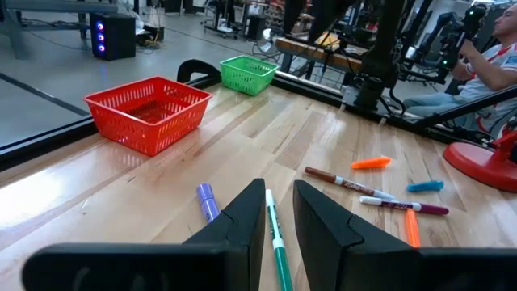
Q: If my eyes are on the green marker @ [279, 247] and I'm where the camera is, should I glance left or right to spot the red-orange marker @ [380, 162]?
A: Right
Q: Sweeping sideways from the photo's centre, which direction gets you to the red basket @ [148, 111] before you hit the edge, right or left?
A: Left
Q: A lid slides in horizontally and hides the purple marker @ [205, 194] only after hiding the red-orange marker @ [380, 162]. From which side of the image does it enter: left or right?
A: Right
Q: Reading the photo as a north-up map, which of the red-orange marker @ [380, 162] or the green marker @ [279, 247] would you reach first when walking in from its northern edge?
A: The red-orange marker
